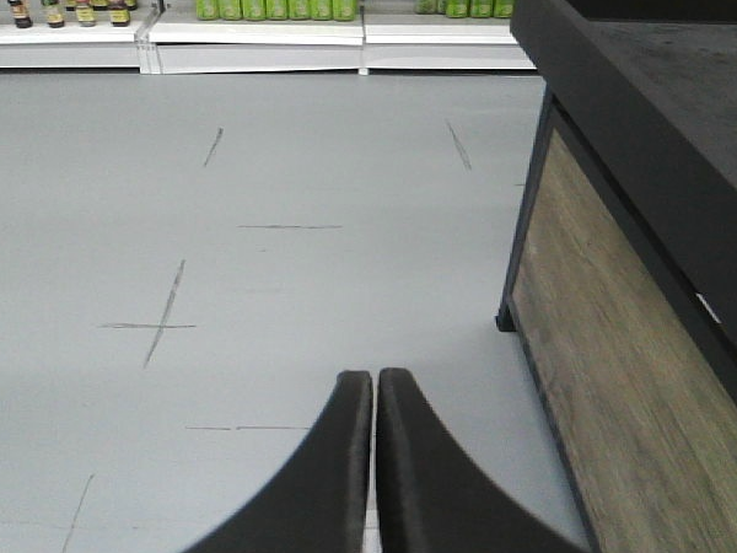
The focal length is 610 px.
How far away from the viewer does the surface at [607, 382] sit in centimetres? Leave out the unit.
88
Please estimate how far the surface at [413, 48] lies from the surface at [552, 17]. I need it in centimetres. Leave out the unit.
187
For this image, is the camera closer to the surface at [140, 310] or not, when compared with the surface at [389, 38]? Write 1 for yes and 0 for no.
1
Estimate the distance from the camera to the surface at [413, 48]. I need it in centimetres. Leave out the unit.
264
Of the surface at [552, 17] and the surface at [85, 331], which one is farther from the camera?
surface at [85, 331]
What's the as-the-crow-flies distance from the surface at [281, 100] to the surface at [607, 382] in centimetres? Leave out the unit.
195
